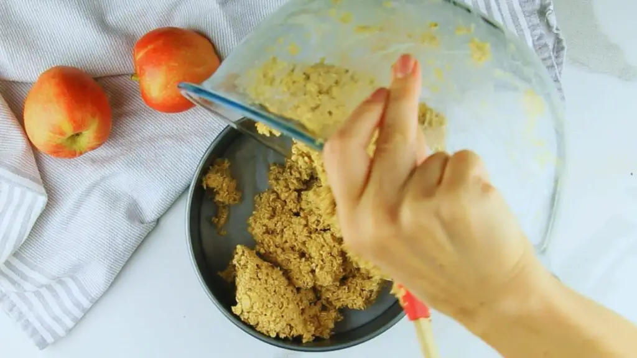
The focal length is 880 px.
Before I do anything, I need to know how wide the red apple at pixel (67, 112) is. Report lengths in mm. Somewhere near 76 mm.
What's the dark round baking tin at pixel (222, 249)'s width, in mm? Roughly 194 mm.
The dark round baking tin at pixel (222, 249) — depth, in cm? 77.7 cm from the camera.
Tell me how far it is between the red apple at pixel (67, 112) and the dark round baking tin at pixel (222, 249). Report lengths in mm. My estimate is 177 mm.
